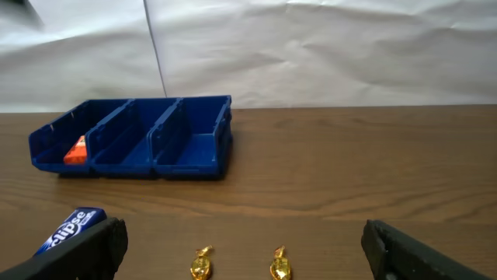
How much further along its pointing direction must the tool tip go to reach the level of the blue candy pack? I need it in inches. 5.8 in
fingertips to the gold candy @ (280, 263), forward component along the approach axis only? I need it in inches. 3.8 in
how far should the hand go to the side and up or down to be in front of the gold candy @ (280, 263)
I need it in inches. 1.3 in to the right, 6.2 in down
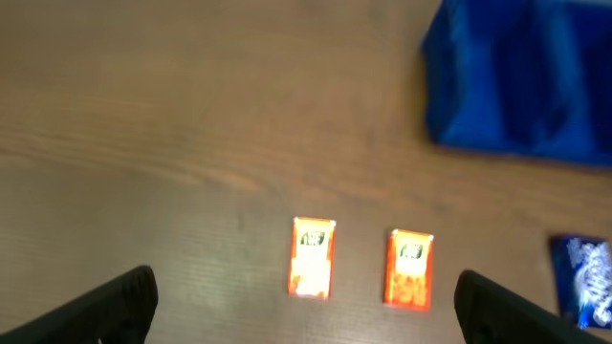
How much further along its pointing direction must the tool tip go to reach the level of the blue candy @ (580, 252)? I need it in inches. 5.9 in
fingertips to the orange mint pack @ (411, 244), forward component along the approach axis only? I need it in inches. 5.8 in
